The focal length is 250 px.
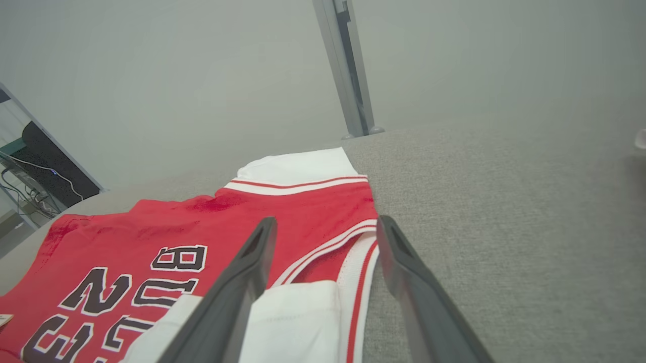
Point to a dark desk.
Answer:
(35, 166)

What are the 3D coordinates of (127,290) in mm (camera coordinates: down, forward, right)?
(77, 208, -166)

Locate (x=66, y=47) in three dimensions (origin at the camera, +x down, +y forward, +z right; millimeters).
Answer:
(-412, 626, -685)

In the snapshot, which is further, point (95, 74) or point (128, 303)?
point (95, 74)

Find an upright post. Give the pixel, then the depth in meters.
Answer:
[344, 67], 0.553 meters

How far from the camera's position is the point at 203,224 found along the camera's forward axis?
245 millimetres

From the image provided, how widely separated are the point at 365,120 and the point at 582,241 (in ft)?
1.775

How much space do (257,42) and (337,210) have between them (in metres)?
0.529

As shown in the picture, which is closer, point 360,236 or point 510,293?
point 510,293

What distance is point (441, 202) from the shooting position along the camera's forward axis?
0.610 feet

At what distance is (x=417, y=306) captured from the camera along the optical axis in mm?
72

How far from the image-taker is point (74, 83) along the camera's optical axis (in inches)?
27.32

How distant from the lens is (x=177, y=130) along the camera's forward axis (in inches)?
29.08

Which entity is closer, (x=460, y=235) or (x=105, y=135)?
(x=460, y=235)

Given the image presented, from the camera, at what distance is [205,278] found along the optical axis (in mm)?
191

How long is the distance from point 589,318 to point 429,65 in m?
0.543

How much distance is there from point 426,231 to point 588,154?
14.6cm

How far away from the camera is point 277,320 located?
0.138m

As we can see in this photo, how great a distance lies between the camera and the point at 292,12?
0.503 metres
